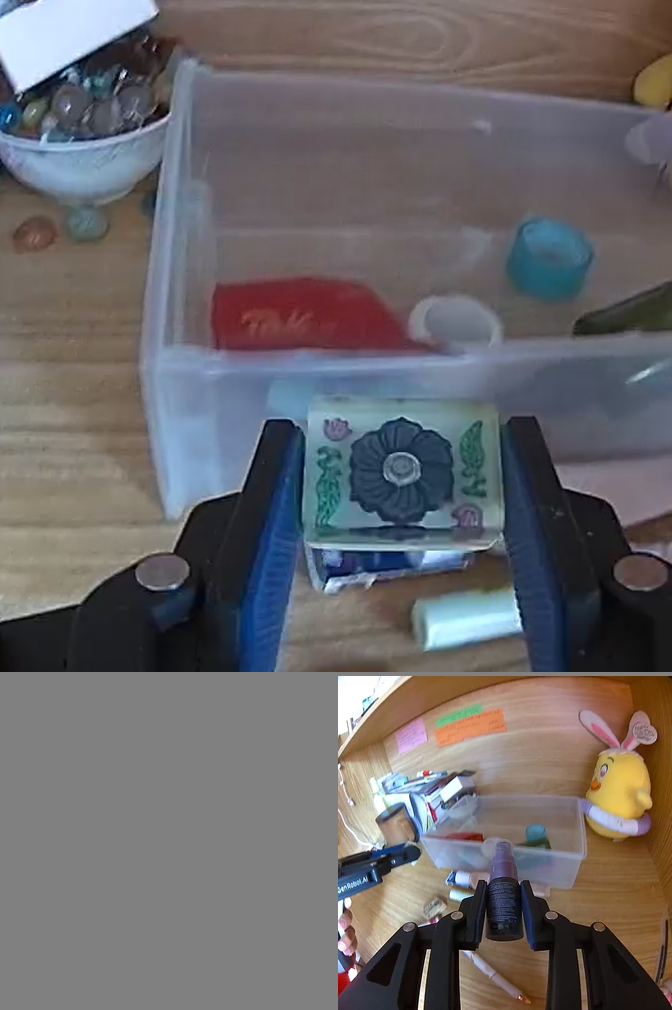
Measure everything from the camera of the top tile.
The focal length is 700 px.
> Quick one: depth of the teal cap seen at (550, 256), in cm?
32.2 cm
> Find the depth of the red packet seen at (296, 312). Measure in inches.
8.4 in
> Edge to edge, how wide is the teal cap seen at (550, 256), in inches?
1.5 in
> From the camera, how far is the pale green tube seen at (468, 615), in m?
0.186 m
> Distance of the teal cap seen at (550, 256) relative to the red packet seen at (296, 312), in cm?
14.9 cm
